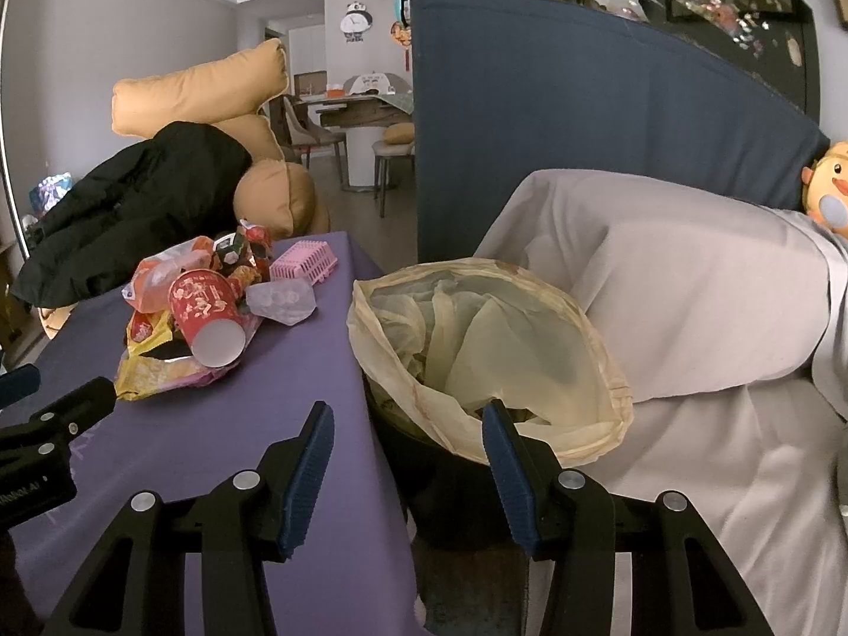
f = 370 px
Quick one: is the pink slatted basket located at (310, 261) under 10 centimetres wide?
Answer:
yes
Report the depth value at the pink slatted basket located at (310, 261). No need to be exact. Spell it out.
Answer:
forty-three centimetres
Give me the range from the camera to the yellowish plastic trash bag located at (444, 339). No need to be exact. Spell it out.
Answer:
forty-one centimetres
